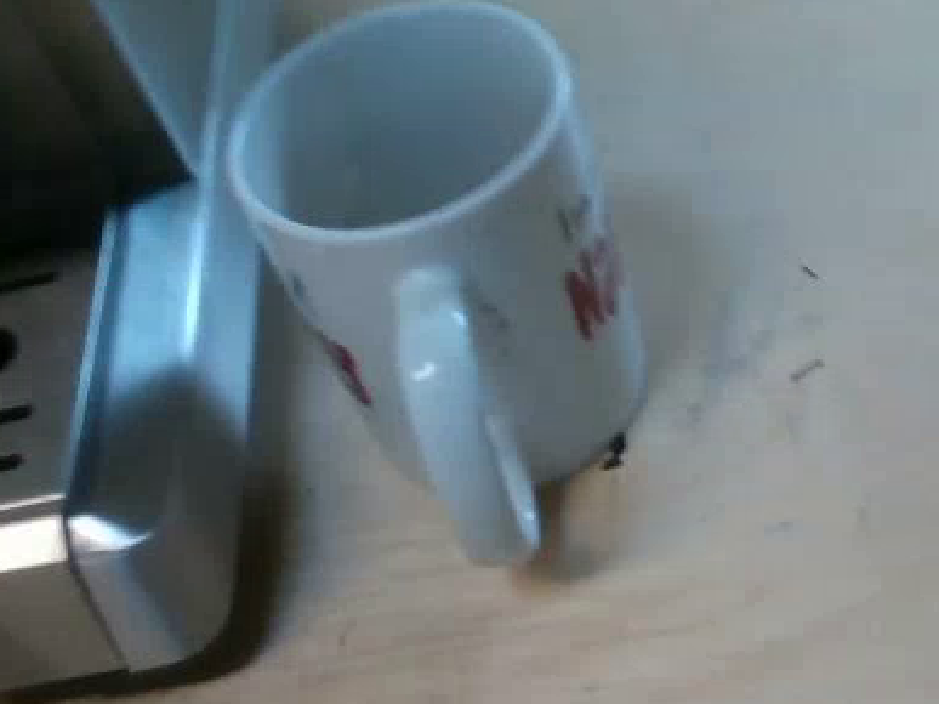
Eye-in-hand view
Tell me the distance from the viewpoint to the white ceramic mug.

318 millimetres

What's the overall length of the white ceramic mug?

124 millimetres

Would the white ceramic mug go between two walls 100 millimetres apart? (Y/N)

Y

